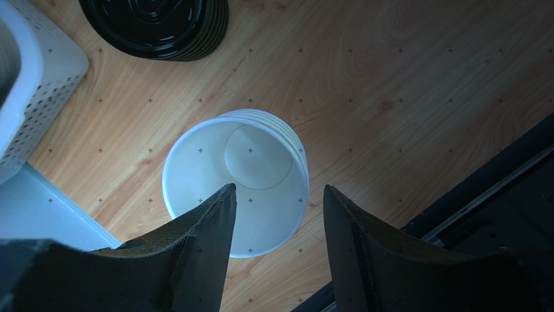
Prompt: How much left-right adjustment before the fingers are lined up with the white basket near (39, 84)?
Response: left 18.4 centimetres

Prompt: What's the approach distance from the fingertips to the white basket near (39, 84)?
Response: approximately 9.6 centimetres

